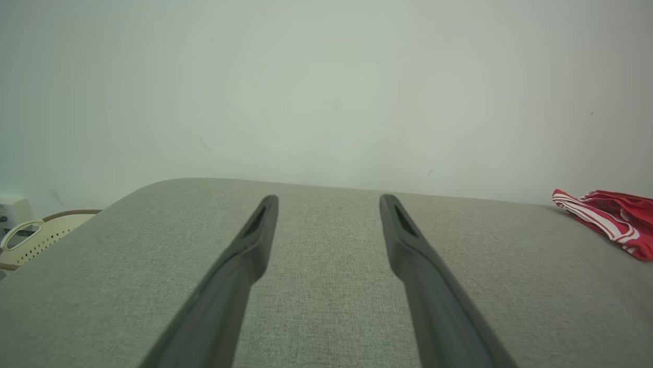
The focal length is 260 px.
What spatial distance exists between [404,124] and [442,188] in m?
0.19

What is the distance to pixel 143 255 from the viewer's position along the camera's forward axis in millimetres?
260

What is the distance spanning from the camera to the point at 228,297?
66 mm

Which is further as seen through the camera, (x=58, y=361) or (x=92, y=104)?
(x=92, y=104)

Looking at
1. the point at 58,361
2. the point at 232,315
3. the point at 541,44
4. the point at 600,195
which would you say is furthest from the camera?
the point at 541,44

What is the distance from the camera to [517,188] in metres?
0.63

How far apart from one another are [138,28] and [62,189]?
45.2cm

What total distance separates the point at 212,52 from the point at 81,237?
400 mm

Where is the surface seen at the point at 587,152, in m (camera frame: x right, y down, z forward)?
(0.639, -0.077, 0.598)

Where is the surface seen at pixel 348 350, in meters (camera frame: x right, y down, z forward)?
(0.016, 0.125, 0.191)

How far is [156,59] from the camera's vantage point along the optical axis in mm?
508

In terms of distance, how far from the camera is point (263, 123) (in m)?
0.56

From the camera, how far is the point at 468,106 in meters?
0.55

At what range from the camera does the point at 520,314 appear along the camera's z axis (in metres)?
0.23

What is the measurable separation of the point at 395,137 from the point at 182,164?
0.49m

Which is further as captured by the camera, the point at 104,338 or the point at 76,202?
the point at 76,202

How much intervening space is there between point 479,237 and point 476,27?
43.0cm

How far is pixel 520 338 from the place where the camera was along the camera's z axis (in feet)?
0.69

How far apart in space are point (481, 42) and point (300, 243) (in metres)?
0.54

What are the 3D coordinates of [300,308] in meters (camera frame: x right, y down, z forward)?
(-0.023, 0.106, 0.218)

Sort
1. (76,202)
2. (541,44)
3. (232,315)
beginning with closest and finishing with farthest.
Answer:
(232,315) < (541,44) < (76,202)

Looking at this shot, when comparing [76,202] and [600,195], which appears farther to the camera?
[76,202]

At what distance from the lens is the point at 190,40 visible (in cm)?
49.6
